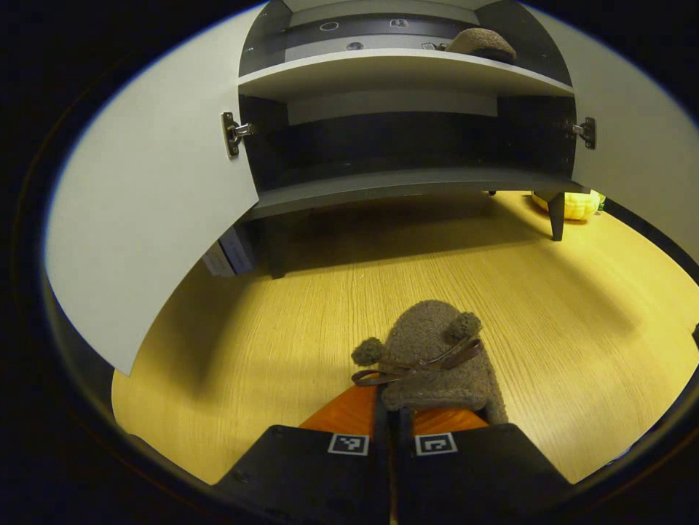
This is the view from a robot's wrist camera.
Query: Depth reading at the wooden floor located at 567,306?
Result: approx. 177 mm
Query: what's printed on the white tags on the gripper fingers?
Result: Black-and-white square fiducial markers
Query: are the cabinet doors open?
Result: Yes, both doors are swung open.
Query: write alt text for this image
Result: Fisheye wrist-camera view of a gripper holding a fuzzy brown slipper in front of an open cabinet.
